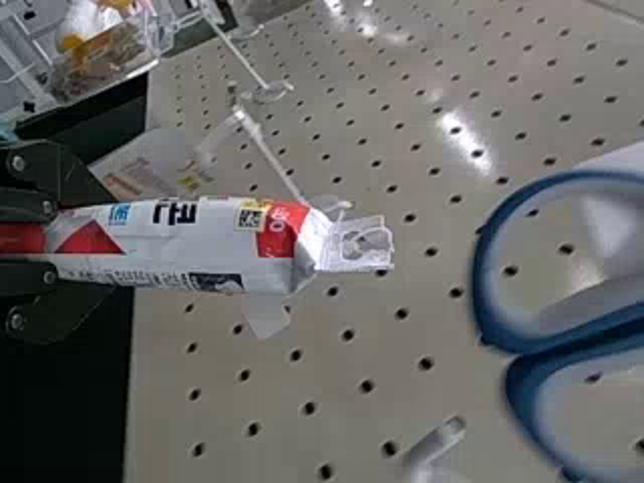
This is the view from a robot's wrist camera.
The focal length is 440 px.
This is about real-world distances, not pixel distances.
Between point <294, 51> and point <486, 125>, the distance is 24 centimeters.
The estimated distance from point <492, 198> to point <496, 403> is 12 centimeters.
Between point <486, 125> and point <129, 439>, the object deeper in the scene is point <486, 125>.
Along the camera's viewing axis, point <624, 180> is 24 centimeters out.
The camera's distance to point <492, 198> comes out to 26 centimeters.
